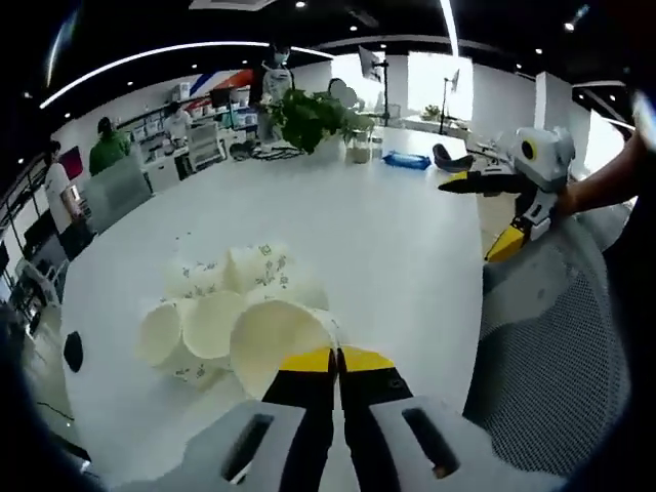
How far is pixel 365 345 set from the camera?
0.743ft

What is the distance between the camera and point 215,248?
38.8cm

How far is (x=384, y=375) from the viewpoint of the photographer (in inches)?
2.90

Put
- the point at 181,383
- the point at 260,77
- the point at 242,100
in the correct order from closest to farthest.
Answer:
the point at 181,383 → the point at 260,77 → the point at 242,100

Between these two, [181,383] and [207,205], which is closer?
[181,383]

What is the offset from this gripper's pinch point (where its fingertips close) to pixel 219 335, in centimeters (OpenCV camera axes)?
(-9.3, 2.6, 3.0)

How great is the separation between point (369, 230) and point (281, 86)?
5.314ft

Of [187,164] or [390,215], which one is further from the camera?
[187,164]

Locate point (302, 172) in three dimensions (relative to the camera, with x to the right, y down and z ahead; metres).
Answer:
(-0.102, -0.248, 0.705)

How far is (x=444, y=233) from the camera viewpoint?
38.6 centimetres

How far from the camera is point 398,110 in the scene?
12.696 feet

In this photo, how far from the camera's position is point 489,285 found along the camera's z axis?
287 millimetres

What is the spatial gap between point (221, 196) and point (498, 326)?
74.9cm

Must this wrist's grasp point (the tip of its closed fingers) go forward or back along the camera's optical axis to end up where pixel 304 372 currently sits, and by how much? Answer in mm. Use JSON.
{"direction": "back", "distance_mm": 46}

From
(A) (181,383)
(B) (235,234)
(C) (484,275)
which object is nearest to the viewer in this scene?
(A) (181,383)

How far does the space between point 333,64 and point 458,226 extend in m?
6.389

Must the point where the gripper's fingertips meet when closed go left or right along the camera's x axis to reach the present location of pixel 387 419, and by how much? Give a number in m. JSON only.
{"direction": "right", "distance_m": 0.019}

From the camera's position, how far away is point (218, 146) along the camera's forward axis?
2457 mm

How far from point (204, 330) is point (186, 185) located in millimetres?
902

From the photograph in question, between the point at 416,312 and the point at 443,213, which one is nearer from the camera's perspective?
the point at 416,312

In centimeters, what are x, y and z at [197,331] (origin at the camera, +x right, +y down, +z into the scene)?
(-12.0, 7.6, 15.4)

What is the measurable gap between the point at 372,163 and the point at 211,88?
602.6 centimetres

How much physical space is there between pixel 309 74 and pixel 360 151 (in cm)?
617.3

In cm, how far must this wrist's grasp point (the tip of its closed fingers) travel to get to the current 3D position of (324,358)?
3.2

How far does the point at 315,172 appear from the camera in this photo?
2.288 ft

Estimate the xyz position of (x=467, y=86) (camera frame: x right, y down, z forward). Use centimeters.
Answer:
(310.7, -365.9, 322.7)

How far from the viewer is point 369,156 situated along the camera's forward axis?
2.587 ft
